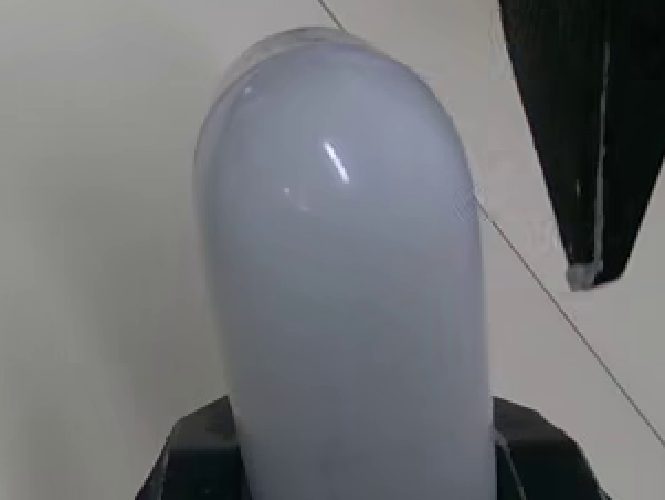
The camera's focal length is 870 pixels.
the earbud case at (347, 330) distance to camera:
6 cm
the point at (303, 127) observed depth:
7 cm
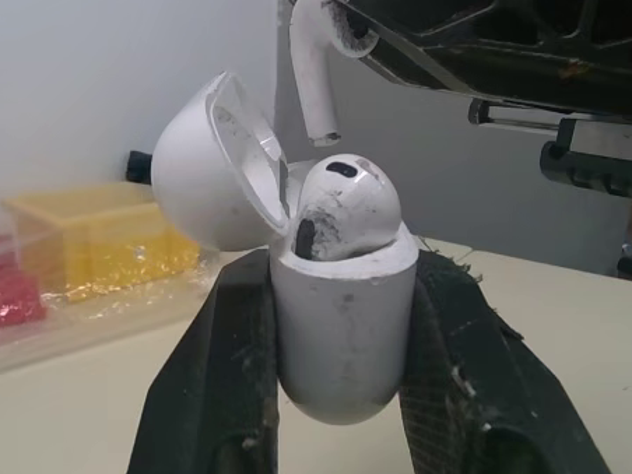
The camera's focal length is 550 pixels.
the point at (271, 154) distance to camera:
8 cm
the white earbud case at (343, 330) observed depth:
7 cm
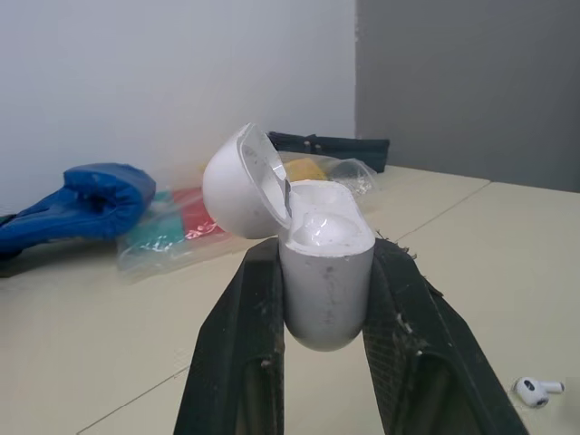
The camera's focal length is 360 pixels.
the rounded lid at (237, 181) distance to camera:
7 cm
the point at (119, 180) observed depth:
41 cm
